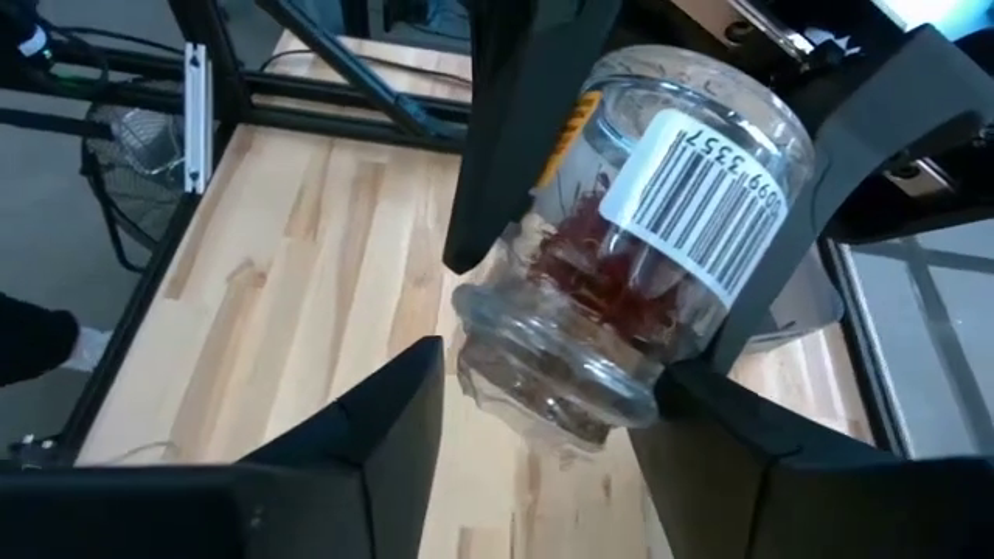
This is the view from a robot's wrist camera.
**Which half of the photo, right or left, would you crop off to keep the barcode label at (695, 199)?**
Left

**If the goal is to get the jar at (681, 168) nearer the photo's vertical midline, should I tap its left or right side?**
Right

